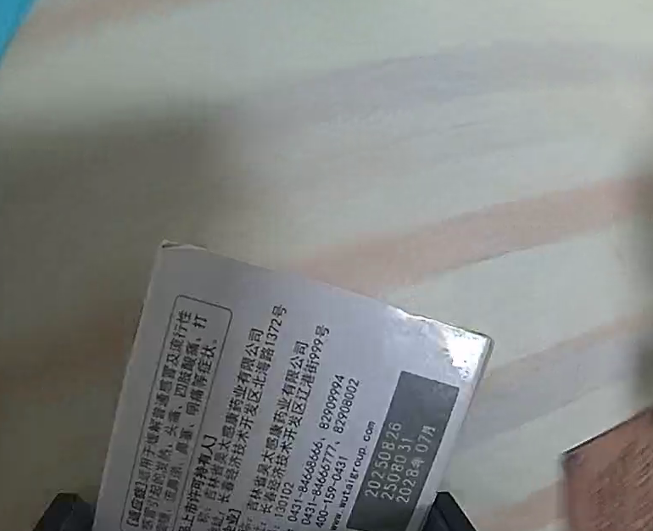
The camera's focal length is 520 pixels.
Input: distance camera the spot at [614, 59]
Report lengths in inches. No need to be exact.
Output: The camera's distance to the spot at [614, 59] comes out to 8 inches.
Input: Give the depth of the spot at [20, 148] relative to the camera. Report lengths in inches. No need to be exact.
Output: From where the picture was taken, the spot at [20, 148] is about 6 inches away.
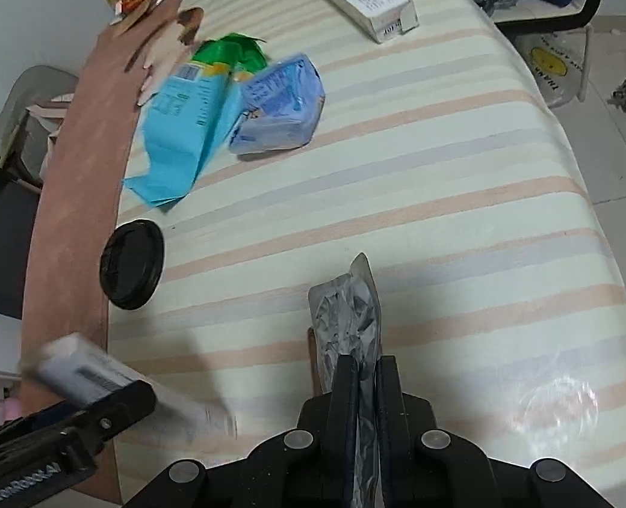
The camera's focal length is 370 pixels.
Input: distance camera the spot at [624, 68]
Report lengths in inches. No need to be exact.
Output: The camera's distance to the spot at [624, 68] comes out to 34 inches.
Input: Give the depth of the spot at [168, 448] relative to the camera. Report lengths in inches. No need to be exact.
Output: From where the picture was taken, the spot at [168, 448] is about 11 inches away.
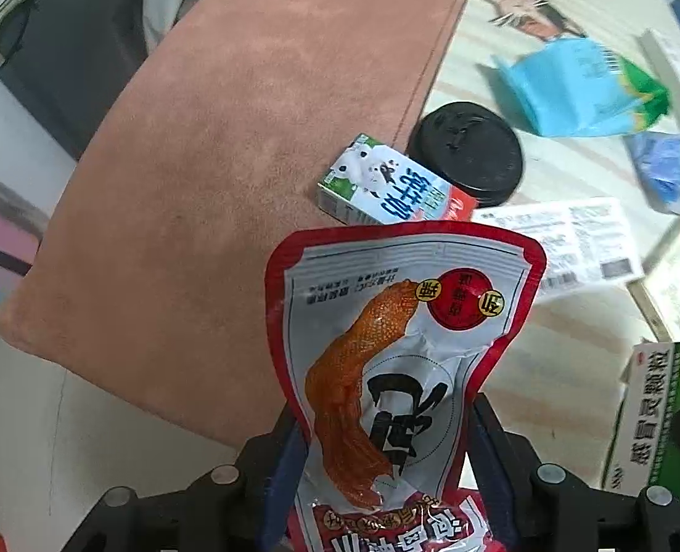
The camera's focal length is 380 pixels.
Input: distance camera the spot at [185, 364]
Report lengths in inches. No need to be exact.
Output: The camera's distance to the spot at [185, 364] comes out to 11 inches.
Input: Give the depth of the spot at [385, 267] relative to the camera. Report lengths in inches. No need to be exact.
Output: From where the picture was taken, the spot at [385, 267] is about 4 inches away.
